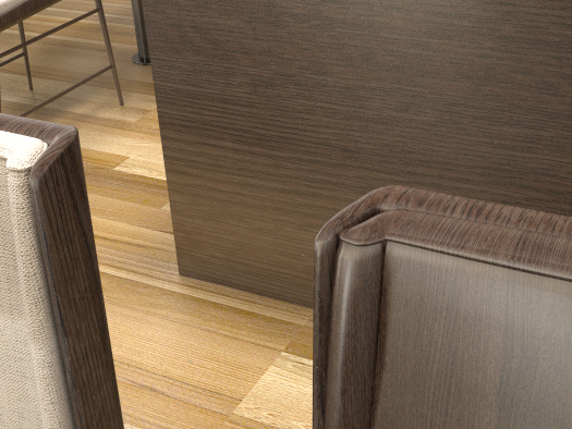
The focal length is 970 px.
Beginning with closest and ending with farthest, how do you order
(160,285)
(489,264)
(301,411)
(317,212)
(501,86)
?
(489,264) < (501,86) < (301,411) < (317,212) < (160,285)

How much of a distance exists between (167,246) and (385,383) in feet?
5.75

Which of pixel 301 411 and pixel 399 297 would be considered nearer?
pixel 399 297

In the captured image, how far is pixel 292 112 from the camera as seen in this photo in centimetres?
180

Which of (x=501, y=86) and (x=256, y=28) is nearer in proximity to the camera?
(x=501, y=86)

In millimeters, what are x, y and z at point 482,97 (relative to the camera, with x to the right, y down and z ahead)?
(327, -195, 1600)

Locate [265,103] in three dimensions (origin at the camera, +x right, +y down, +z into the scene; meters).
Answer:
(-0.04, -0.21, 1.82)

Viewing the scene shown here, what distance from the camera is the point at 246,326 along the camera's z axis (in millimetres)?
1978

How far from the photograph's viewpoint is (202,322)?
2.00 m

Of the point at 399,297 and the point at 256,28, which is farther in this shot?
the point at 256,28

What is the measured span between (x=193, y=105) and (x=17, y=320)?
126 centimetres

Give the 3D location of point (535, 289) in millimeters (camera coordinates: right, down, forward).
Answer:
(122, 36, 478)

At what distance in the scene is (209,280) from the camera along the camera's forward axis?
2.12m

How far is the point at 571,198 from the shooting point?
1.61 meters

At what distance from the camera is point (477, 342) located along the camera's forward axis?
1.65 ft

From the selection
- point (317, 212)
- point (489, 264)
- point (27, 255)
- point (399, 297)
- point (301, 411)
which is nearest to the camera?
point (489, 264)

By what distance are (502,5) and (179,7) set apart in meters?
0.63

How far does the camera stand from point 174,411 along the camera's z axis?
177 cm

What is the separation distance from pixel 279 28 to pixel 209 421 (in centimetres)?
71

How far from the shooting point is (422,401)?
0.54 meters

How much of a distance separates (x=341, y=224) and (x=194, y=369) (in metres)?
1.39

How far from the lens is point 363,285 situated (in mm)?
517

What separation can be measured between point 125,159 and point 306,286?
0.90 meters
